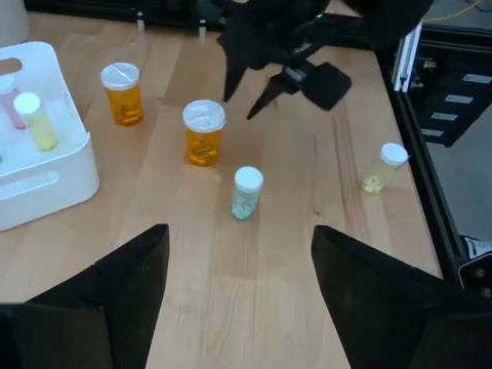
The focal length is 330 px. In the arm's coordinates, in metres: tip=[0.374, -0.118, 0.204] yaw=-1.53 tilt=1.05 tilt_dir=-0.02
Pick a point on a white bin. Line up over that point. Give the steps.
White bin: at (41, 180)
Where the gripper would land: below the picture
Error right in the picture ≈ -0.151 m
Error up in the picture ≈ 0.143 m
Picture right, in the arm's axes = (cos(yaw), sin(yaw)) = (cos(-1.53), sin(-1.53)) = (0.041, -0.999)
Picture up, in the arm's axes = (-sin(yaw), cos(yaw)) = (0.999, 0.041)
Move = error right × picture right + error up × picture up = -0.151 × (0.041, -0.999) + 0.143 × (0.999, 0.041) = (0.137, 0.157) m
Target = tip + move = (0.374, -0.118) + (0.137, 0.157) = (0.511, 0.039) m
Distance to move = √(0.137² + 0.157²) = 0.208 m
Lined up to begin with (within 0.02 m)? 0.208 ≥ 0.02, so no
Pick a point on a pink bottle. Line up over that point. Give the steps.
Pink bottle: at (3, 86)
Where the gripper would land: below the picture
Error right in the picture ≈ -0.229 m
Error up in the picture ≈ 0.268 m
Picture right, in the arm's axes = (cos(yaw), sin(yaw)) = (cos(-1.53), sin(-1.53)) = (0.041, -0.999)
Picture up, in the arm's axes = (-sin(yaw), cos(yaw)) = (0.999, 0.041)
Move = error right × picture right + error up × picture up = -0.229 × (0.041, -0.999) + 0.268 × (0.999, 0.041) = (0.258, 0.240) m
Target = tip + move = (0.374, -0.118) + (0.258, 0.240) = (0.632, 0.122) m
Distance to move = √(0.258² + 0.240²) = 0.352 m
Lined up to begin with (within 0.02 m)? 0.352 ≥ 0.02, so no
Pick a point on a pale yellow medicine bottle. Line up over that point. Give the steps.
Pale yellow medicine bottle: at (28, 106)
Where the gripper would land: below the picture
Error right in the picture ≈ -0.189 m
Error up in the picture ≈ 0.232 m
Picture right, in the arm's axes = (cos(yaw), sin(yaw)) = (cos(-1.53), sin(-1.53)) = (0.041, -0.999)
Picture up, in the arm's axes = (-sin(yaw), cos(yaw)) = (0.999, 0.041)
Move = error right × picture right + error up × picture up = -0.189 × (0.041, -0.999) + 0.232 × (0.999, 0.041) = (0.224, 0.198) m
Target = tip + move = (0.374, -0.118) + (0.224, 0.198) = (0.598, 0.080) m
Distance to move = √(0.224² + 0.198²) = 0.299 m
Lined up to begin with (within 0.02 m)? 0.299 ≥ 0.02, so no
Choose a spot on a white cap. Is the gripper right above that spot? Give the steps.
White cap: at (203, 114)
Where the gripper would land: below the picture
Error right in the picture ≈ -0.006 m
Error up in the picture ≈ 0.232 m
Picture right, in the arm's axes = (cos(yaw), sin(yaw)) = (cos(-1.53), sin(-1.53)) = (0.041, -0.999)
Picture up, in the arm's axes = (-sin(yaw), cos(yaw)) = (0.999, 0.041)
Move = error right × picture right + error up × picture up = -0.006 × (0.041, -0.999) + 0.232 × (0.999, 0.041) = (0.232, 0.016) m
Target = tip + move = (0.374, -0.118) + (0.232, 0.016) = (0.606, -0.102) m
Distance to move = √(0.232² + 0.016²) = 0.233 m
Lined up (within 0.02 m)? 0.233 ≥ 0.02, so no
